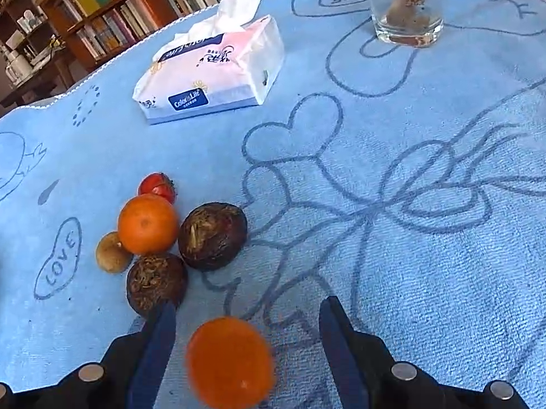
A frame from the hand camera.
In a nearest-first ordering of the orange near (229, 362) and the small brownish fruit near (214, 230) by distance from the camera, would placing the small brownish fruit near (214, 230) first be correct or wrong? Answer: Wrong
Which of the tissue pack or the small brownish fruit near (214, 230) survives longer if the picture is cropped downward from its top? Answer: The small brownish fruit
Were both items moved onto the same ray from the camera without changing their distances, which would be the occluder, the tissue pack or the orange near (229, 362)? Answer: The orange
